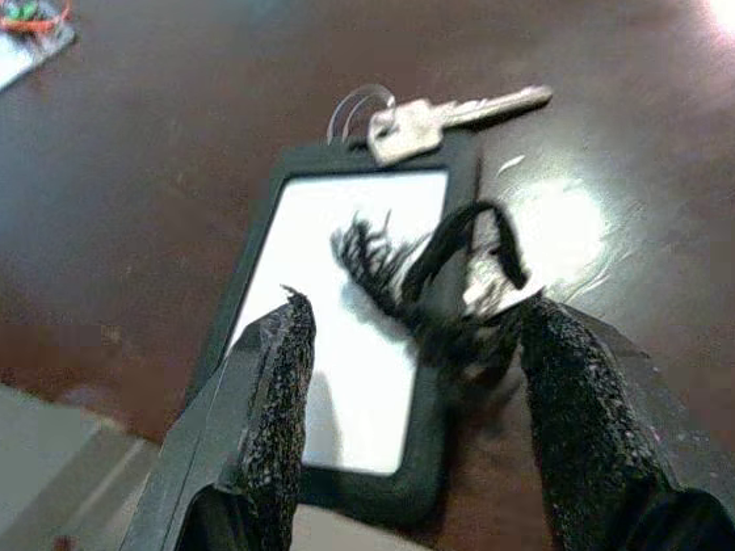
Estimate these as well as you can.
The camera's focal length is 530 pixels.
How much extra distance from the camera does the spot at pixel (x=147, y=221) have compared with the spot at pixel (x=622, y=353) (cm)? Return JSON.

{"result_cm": 10.6}

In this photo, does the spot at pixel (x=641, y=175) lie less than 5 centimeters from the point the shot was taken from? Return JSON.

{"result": false}

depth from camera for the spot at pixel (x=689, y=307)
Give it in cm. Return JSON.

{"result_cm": 11.5}

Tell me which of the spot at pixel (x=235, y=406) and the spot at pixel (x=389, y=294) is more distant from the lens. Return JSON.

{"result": "spot at pixel (x=389, y=294)"}

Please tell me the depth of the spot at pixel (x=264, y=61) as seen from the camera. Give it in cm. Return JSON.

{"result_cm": 21.4}

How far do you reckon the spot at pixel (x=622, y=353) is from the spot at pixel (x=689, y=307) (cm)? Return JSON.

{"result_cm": 4.6}

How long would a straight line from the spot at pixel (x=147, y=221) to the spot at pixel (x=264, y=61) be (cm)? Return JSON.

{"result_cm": 8.2}

